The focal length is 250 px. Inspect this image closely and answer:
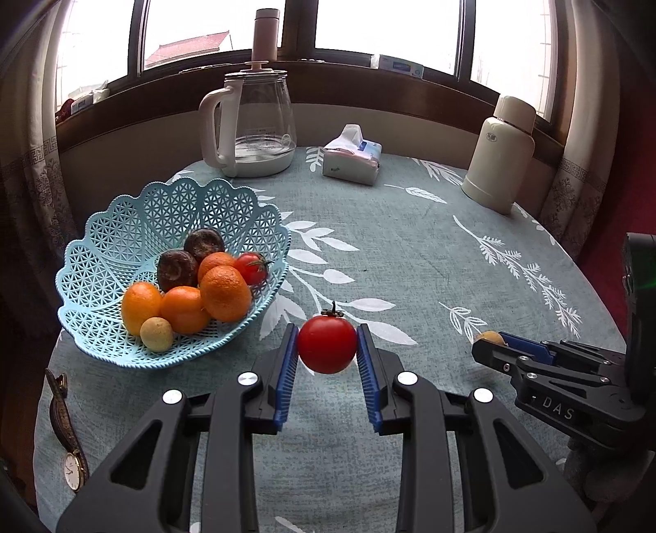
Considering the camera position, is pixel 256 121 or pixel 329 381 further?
pixel 256 121

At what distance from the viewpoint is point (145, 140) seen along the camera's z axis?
1.656ft

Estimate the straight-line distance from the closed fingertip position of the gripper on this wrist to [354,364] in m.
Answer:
0.062

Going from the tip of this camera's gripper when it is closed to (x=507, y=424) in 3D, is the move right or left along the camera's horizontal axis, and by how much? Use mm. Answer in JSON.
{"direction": "right", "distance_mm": 52}

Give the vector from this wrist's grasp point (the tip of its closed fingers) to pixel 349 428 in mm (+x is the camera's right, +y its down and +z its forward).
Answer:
(15, 66, 6)

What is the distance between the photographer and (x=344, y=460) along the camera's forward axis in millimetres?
119

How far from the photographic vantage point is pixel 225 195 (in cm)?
25.0

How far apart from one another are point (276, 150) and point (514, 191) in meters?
0.479

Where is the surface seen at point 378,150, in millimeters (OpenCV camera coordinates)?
(101, -226, 437)

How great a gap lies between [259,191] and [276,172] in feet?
0.301

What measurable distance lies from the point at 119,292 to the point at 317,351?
0.206 m

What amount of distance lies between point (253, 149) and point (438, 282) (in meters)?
0.365

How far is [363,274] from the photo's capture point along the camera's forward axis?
0.813 feet

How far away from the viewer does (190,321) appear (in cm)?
16.2

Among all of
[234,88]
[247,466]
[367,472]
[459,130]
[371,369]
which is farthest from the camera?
[459,130]

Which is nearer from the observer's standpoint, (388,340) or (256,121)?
(388,340)

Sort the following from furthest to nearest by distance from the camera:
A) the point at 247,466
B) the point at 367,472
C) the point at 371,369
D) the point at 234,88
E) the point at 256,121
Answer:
the point at 256,121 → the point at 234,88 → the point at 367,472 → the point at 371,369 → the point at 247,466

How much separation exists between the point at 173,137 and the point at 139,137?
0.118 m

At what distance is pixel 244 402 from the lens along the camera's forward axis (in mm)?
67

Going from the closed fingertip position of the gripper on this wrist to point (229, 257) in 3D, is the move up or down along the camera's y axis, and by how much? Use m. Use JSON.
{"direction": "up", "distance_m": 0.044}

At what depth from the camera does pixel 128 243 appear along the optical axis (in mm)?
207

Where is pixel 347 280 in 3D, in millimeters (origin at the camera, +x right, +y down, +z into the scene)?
(21, 11, 240)

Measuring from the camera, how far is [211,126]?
0.300 meters

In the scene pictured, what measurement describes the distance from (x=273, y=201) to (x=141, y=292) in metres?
0.219

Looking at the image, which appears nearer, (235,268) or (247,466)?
(247,466)

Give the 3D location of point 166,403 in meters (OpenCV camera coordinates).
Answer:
(-0.049, 0.041, 0.058)

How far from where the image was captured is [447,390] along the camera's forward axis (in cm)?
16.0
